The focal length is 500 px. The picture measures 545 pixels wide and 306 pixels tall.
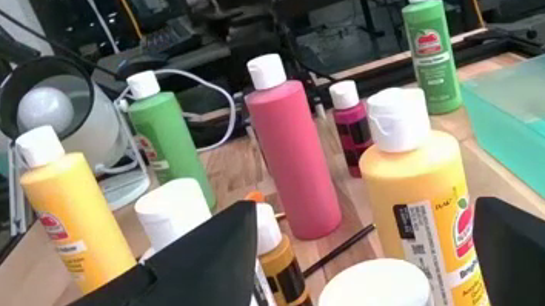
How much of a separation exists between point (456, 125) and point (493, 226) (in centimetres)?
50.0

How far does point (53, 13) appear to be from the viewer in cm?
389.4

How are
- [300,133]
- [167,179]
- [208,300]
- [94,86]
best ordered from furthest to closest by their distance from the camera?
1. [94,86]
2. [167,179]
3. [300,133]
4. [208,300]

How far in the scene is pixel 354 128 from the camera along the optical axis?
19.61 inches

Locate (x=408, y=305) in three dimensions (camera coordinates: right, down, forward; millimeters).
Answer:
(34, 38, 123)

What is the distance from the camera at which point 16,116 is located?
0.60 metres

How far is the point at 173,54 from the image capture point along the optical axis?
1.22 meters

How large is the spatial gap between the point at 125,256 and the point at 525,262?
1.327 ft

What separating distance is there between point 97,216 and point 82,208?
0.02m

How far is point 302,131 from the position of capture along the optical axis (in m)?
0.41

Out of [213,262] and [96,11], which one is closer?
[213,262]

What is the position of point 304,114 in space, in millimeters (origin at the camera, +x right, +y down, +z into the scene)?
(27, -32, 410)

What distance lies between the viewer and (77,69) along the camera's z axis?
631mm

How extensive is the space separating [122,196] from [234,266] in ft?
2.00

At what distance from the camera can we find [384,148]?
231mm

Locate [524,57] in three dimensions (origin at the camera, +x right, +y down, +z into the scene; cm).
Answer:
(37.0, -14.0, 69.0)

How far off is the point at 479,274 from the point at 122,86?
647 mm

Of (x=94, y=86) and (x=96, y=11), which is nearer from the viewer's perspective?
(x=94, y=86)

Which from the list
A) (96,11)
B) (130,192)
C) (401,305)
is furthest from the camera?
(96,11)

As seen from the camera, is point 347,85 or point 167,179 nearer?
point 347,85

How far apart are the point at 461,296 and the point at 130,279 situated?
0.21 metres

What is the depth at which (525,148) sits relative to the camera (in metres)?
0.38

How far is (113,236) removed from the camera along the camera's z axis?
1.418 ft
